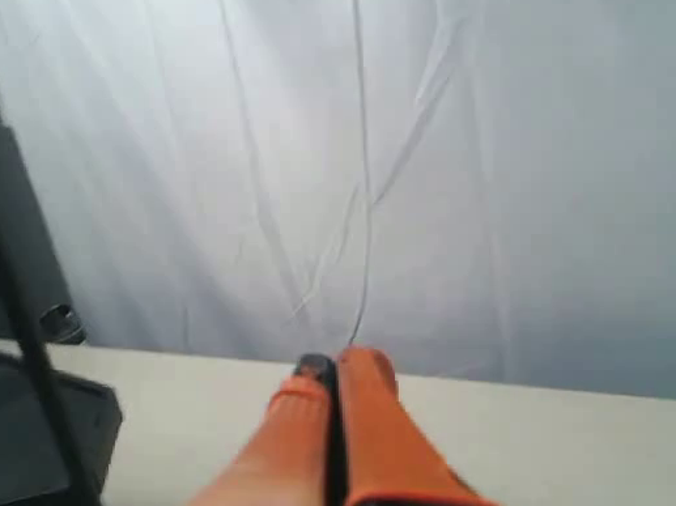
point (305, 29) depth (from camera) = 71.0 cm
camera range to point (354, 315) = 86.2 cm
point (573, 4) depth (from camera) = 58.3 cm
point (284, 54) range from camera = 73.7 cm
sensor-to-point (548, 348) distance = 74.8 cm
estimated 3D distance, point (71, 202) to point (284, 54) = 50.5 cm
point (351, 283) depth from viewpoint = 84.2 cm
